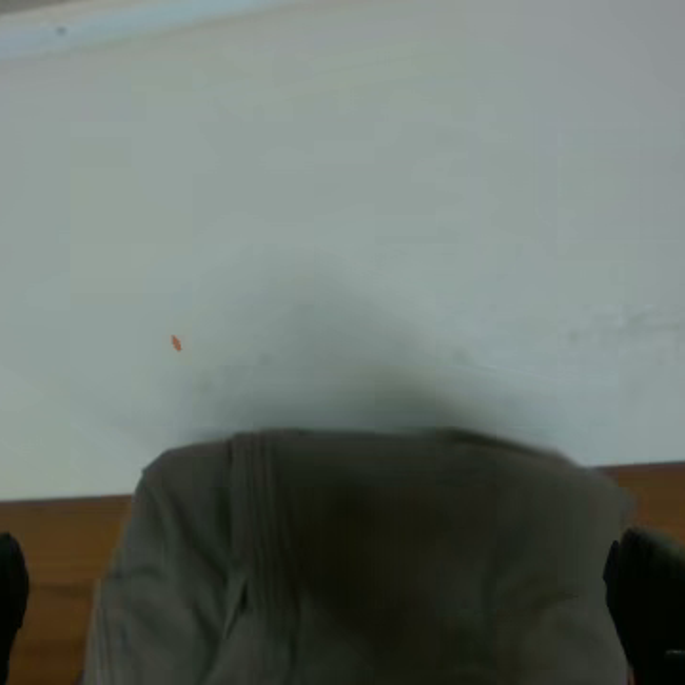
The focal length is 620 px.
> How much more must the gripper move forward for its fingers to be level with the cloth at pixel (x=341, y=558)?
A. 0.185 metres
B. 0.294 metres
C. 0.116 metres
A.
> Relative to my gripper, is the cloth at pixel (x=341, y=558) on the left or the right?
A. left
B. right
B.
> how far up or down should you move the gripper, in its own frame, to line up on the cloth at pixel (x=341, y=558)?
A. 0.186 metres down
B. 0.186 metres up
A.
